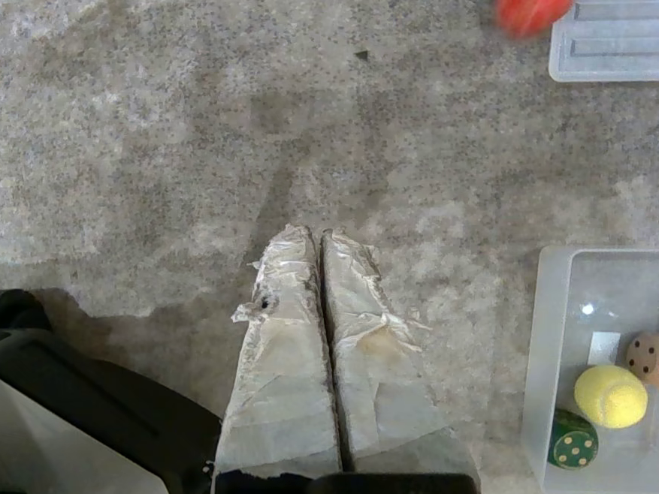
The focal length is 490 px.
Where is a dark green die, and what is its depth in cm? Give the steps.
Pixel: (573, 446)
Edge pixels: (570, 469), (578, 414)
Apparent size = sqrt((578 - 570)^2 + (469 - 414)^2) = 56 px
Real size ≈ 6.0 cm
Distance = focal length * real size / apparent size = 490 * 6.0 / 56 = 52.5 cm
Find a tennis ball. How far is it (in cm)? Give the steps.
Pixel: (611, 396)
Edge pixels: (610, 364), (610, 429)
Apparent size = 429 - 364 = 65 px
Real size ≈ 6.9 cm
Distance = focal length * real size / apparent size = 490 * 6.9 / 65 = 52.0 cm
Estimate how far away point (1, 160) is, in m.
0.550
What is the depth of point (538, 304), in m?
0.543
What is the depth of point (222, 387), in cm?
59.9
